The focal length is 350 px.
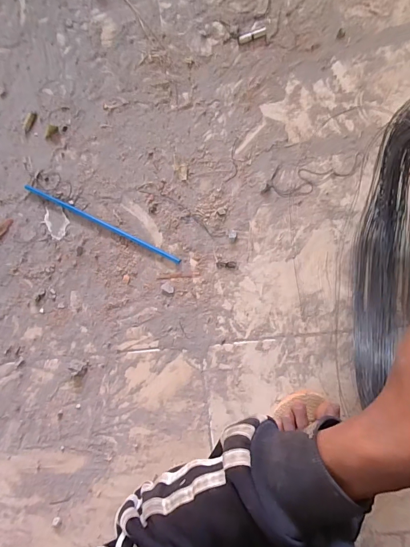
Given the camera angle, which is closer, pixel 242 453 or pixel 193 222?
pixel 242 453

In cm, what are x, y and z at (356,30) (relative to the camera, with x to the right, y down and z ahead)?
(19.0, -30.5, 43.4)

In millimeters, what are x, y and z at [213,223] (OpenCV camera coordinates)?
(12, -70, 482)

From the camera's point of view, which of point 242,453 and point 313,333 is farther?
point 313,333

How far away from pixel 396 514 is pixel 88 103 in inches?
27.67

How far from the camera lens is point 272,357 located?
472 mm

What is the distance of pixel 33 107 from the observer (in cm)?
52.3

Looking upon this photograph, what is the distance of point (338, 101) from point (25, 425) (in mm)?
653

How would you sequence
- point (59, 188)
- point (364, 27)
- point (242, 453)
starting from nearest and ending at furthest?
1. point (242, 453)
2. point (364, 27)
3. point (59, 188)

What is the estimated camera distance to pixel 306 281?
0.461 metres

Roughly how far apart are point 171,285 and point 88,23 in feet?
1.313

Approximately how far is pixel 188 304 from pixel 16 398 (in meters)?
0.317

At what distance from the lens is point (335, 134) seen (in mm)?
447

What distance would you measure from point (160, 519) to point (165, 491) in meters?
0.019

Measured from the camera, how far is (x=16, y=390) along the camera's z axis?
54.7 centimetres

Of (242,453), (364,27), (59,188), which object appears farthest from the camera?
(59,188)

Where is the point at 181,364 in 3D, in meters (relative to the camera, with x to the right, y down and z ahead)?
(-0.033, 0.130, 0.498)

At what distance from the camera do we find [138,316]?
0.509 meters

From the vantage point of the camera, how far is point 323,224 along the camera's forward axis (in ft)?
1.492

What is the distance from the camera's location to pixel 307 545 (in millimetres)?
211

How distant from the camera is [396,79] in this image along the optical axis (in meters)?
0.429

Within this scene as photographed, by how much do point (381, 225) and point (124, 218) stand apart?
34.7cm

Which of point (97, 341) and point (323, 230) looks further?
point (97, 341)
